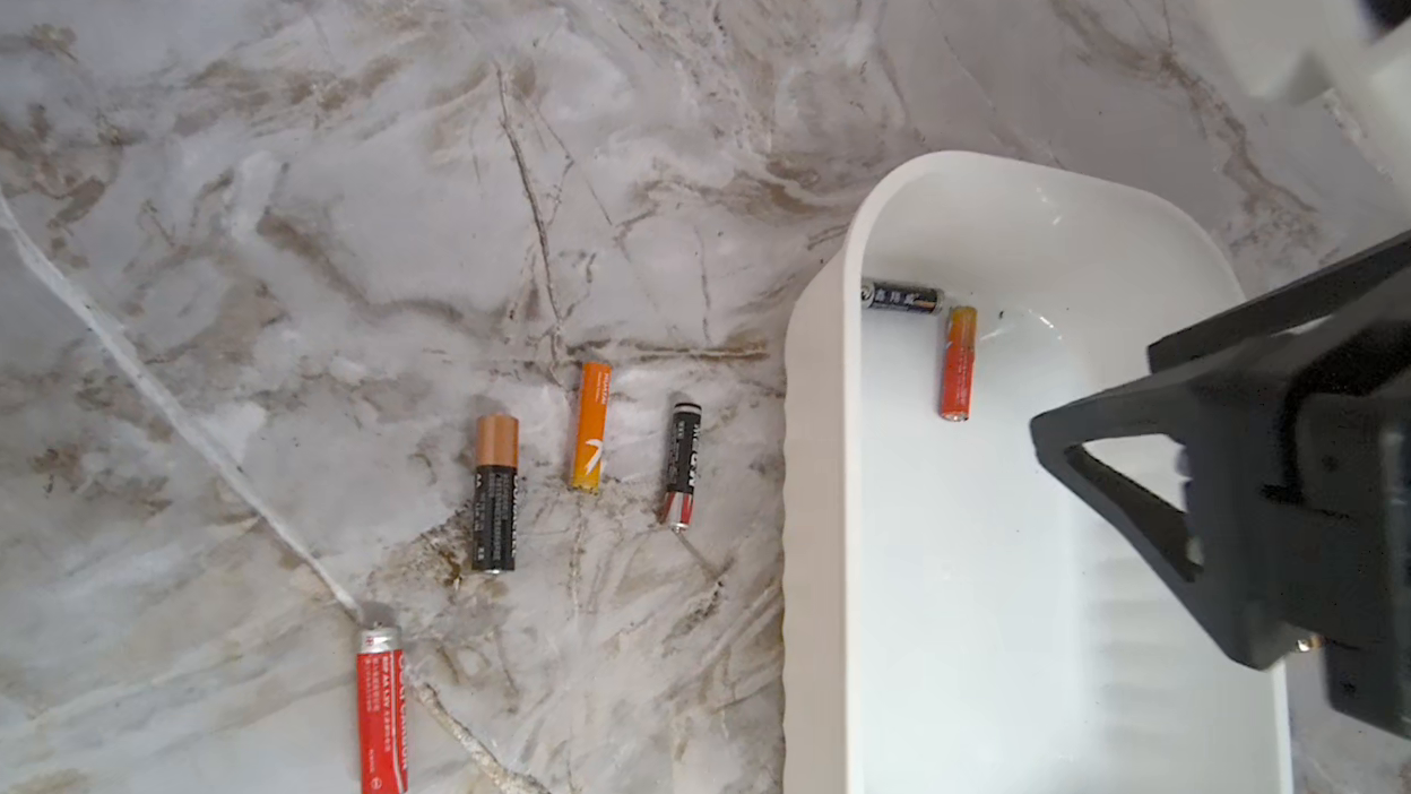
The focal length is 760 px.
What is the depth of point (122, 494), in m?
0.228
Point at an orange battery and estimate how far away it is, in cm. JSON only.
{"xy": [585, 480], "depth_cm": 25.8}
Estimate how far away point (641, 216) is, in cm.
28.4
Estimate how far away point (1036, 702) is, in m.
0.299
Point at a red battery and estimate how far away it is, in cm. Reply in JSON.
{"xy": [381, 692], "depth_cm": 22.9}
